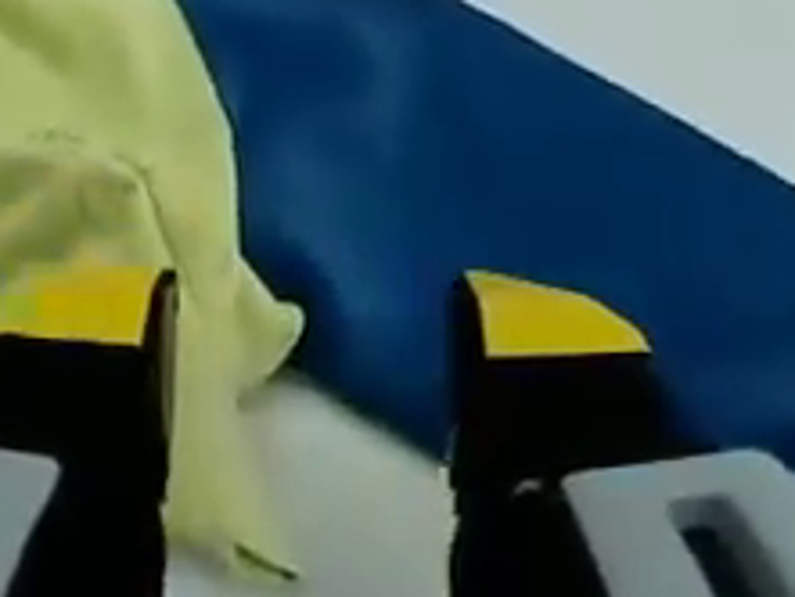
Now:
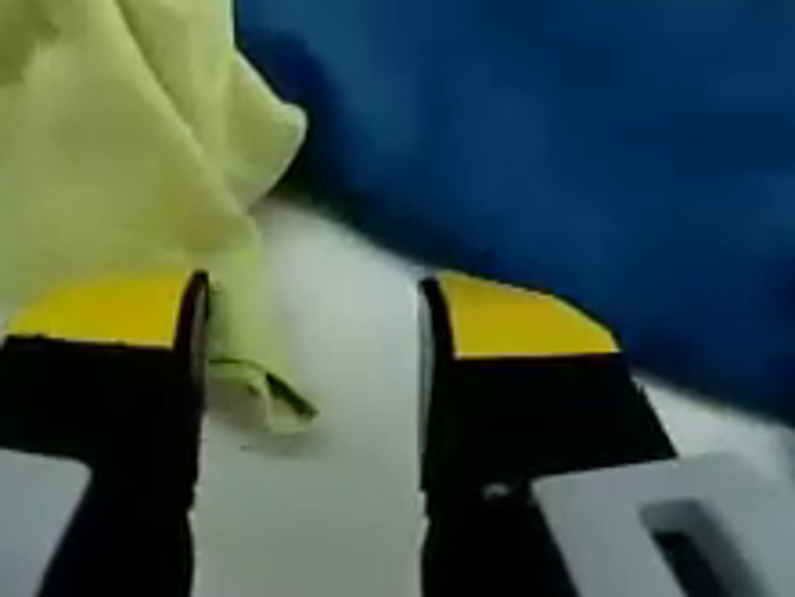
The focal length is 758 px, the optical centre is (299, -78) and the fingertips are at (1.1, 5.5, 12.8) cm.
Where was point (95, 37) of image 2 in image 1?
[107, 225]
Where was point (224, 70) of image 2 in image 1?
[233, 273]
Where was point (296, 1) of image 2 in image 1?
[298, 197]
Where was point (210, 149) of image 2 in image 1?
[214, 347]
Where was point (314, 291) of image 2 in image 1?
[308, 466]
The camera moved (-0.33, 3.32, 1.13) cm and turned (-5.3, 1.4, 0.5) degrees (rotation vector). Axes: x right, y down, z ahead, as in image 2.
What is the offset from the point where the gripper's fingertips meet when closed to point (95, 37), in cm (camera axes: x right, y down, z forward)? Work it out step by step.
In image 1: (107, 225)
Lens distortion: too large to triangulate
Depth by eye ≈ 13.9 cm
Right of the camera ≈ -3.9 cm
Down from the camera ≈ 2.2 cm
Offset = (right, down, depth) − fingertips = (-3.9, 2.2, 13.9) − (1.1, 5.5, 12.8) = (-5.0, -3.3, 1.1) cm
Between the fingers? no
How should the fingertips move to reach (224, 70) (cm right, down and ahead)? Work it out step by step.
In image 1: (233, 273)
Lens distortion: too large to triangulate
Depth by eye ≈ 14.7 cm
Right of the camera = (x − centre x) × depth ÷ focal length = (224 − 299) × 14.7 ÷ 758 = -1.5 cm
Down from the camera = (y − centre y) × depth ÷ focal length = (70 − (-78)) × 14.7 ÷ 758 = 2.9 cm
Offset = (right, down, depth) − fingertips = (-1.5, 2.9, 14.7) − (1.1, 5.5, 12.8) = (-2.6, -2.6, 1.9) cm
Between the fingers? no
